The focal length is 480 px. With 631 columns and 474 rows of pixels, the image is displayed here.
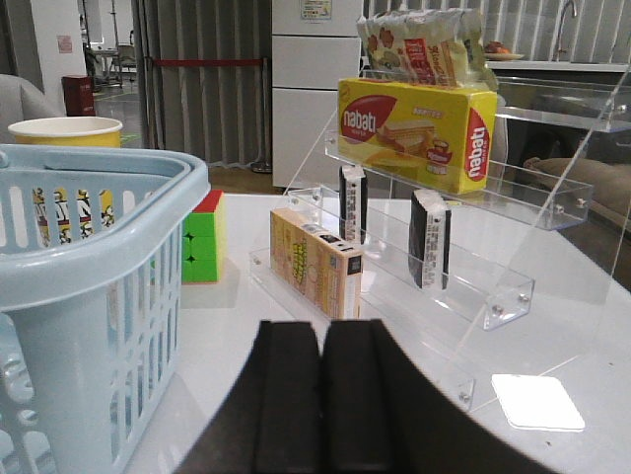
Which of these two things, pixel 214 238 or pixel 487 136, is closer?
pixel 487 136

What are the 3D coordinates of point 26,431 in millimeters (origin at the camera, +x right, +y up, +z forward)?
(-149, -107, 255)

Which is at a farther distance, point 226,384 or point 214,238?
point 214,238

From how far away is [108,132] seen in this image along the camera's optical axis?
1.801ft

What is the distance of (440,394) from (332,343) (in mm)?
26

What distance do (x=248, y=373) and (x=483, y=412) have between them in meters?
0.36

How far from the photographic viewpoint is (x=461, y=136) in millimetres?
434

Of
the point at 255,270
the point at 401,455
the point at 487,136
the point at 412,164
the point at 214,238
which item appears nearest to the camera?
the point at 401,455

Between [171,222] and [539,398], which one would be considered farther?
[539,398]

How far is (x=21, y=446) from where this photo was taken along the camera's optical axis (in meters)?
0.26

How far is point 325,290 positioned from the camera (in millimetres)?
496

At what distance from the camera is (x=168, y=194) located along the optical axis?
0.29 metres

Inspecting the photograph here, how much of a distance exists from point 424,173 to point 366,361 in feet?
1.33

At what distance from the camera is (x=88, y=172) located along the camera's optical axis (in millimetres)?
401

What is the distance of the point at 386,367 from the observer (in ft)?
0.30

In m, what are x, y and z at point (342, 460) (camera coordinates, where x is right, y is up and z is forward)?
(0.005, -0.035, 0.073)

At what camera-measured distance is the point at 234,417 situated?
0.260 ft

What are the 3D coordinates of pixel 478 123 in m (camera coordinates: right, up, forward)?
(0.148, 0.090, 0.434)

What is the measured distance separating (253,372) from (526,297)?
1.134 ft

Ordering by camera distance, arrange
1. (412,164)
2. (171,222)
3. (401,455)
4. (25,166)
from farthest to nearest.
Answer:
1. (412,164)
2. (25,166)
3. (171,222)
4. (401,455)

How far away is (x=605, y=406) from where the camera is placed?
0.41 metres

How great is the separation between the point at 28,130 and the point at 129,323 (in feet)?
1.21

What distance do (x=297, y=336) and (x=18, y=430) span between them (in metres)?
0.23
